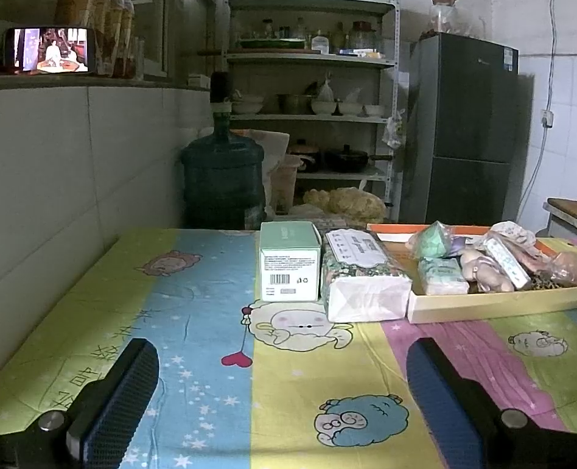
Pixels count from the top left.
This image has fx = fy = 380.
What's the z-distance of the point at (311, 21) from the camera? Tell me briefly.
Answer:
It's roughly 7.0 ft from the lens.
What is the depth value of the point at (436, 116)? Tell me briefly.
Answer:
Approximately 6.2 ft.
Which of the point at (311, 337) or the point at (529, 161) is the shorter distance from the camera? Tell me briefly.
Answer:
The point at (311, 337) is closest.
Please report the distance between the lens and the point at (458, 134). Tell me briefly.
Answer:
Somewhere near 6.4 ft.
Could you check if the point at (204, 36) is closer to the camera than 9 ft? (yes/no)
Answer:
yes
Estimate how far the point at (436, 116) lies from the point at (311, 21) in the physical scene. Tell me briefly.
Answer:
approx 3.3 ft
